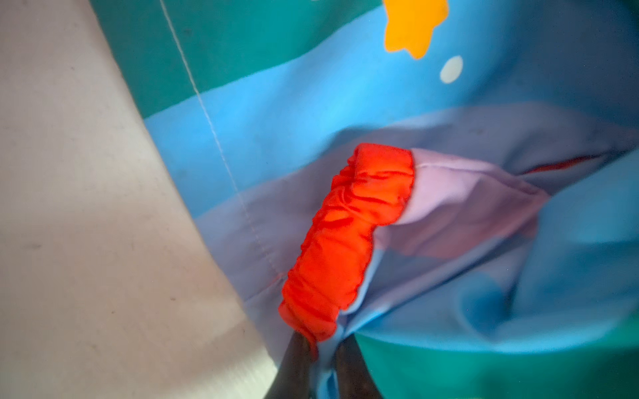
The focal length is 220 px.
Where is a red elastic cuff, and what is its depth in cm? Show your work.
Position in the image: (345, 235)
Opposite edges: (295, 330), (394, 147)
Apparent size = √((394 − 295)² + (330 − 147)²) = 208 px
Real size ≈ 7.0 cm
Depth = focal length × real size / apparent size = 220 × 7.0 / 208 = 7.4 cm
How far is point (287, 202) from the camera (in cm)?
9.0
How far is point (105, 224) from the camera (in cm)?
7.8
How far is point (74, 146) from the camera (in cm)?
7.4
